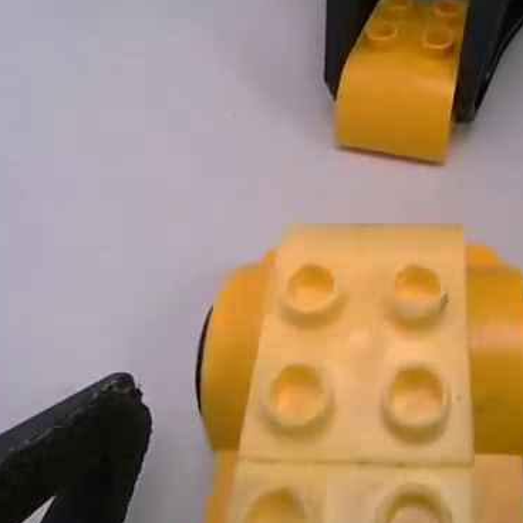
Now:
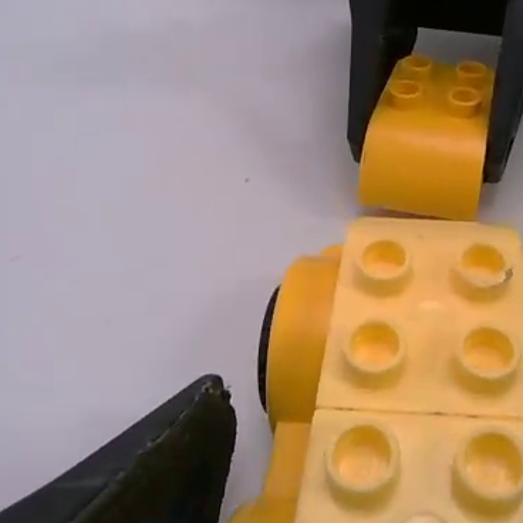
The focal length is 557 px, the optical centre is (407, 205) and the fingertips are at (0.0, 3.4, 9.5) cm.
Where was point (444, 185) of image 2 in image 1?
[414, 128]
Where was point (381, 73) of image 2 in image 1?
[359, 13]
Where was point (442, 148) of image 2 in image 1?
[412, 93]
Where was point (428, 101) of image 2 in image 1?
[403, 43]
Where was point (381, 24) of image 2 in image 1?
out of view
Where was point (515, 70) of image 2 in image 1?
[485, 15]
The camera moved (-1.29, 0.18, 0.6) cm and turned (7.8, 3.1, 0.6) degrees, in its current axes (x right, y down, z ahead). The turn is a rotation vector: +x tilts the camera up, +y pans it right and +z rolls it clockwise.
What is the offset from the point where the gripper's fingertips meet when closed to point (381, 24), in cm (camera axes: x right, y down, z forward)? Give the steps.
Same point in image 1: out of view, so can't triangulate
Depth ≈ 14.9 cm
Right of the camera = (x - centre x) × depth / focal length = (381 - 407) × 14.9 / 557 = -0.7 cm
Down from the camera = (y - centre y) × depth / focal length = (24 - 205) × 14.9 / 557 = -4.8 cm
Offset = (right, down, depth) - fingertips = (-0.7, -4.8, 14.9) - (0.0, 3.4, 9.5) = (-0.7, -8.2, 5.4) cm
Between the fingers? no
